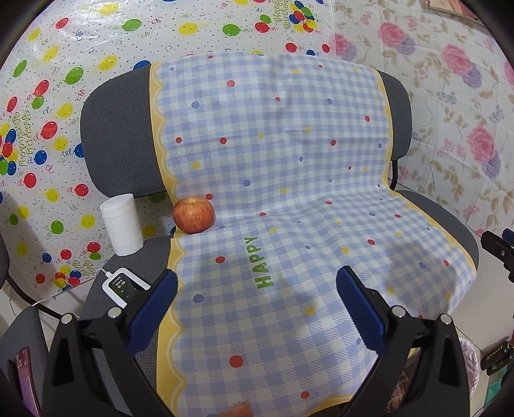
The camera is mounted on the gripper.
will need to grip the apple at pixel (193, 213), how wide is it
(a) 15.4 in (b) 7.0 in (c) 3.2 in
(c) 3.2 in
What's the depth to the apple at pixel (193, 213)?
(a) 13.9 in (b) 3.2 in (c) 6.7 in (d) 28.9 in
(a) 13.9 in
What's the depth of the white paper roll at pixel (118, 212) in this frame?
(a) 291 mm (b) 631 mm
(a) 291 mm
